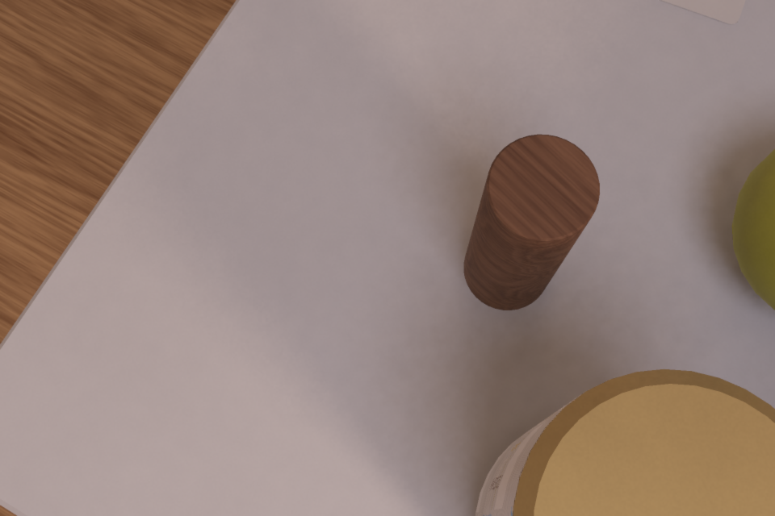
Operator: What's the camera depth reading for the cylinder near (x=529, y=219) (mm)?
Robot: 259
Operator: If I'm looking through this camera, how far away is the surface at (x=111, y=408) (mm)?
Robot: 333
Operator: Estimate how far from the lens the surface at (x=471, y=220) is. Report lengths in mm.
Robot: 350
Operator: The surface at (x=517, y=199) or the surface at (x=4, y=388): which one is nearer the camera?
Robot: surface at (x=517, y=199)
Operator: Range to the surface at (x=525, y=304) (mm)?
Robot: 336
Operator: the depth at the surface at (x=599, y=386) (mm)?
Robot: 228
Operator: what is distance of the surface at (x=177, y=332) to the camera
Report lengths in mm.
Robot: 340
